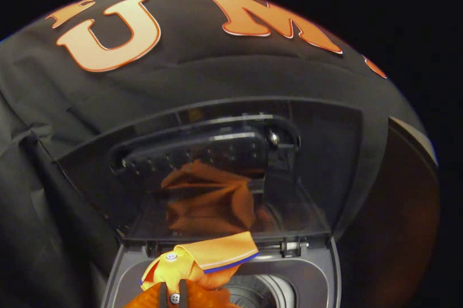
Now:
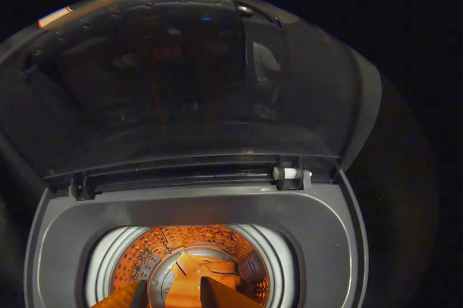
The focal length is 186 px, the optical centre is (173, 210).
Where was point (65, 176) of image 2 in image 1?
[140, 240]
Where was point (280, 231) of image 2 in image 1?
[286, 280]
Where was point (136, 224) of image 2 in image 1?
hidden
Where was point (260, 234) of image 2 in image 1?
[273, 281]
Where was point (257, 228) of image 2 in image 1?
[272, 277]
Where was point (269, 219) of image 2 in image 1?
[278, 273]
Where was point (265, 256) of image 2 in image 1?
[275, 294]
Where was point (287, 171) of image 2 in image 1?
[289, 245]
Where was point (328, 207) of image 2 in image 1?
[317, 267]
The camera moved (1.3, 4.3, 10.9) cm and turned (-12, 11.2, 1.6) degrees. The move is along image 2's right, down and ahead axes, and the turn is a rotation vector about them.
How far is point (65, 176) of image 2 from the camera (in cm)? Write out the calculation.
In image 1: (140, 240)
Lens distortion: too large to triangulate
Estimated depth ≈ 19.6 cm
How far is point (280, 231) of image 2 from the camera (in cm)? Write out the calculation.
In image 1: (286, 280)
Lens distortion: too large to triangulate
Estimated depth ≈ 18.6 cm
